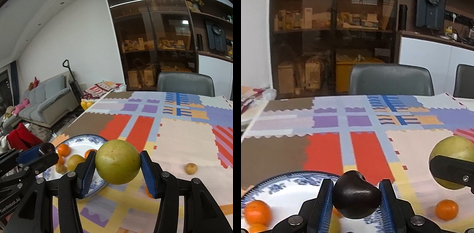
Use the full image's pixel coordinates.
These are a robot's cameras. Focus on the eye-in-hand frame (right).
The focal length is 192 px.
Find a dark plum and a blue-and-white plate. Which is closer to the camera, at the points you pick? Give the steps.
Dark plum: pixel (356, 198), depth ~ 10.3 cm
Blue-and-white plate: pixel (296, 186), depth ~ 28.6 cm
Depths: 10.3 < 28.6
Closer to the camera: dark plum
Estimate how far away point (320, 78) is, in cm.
132.1
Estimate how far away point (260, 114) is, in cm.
52.9
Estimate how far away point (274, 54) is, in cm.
110.6
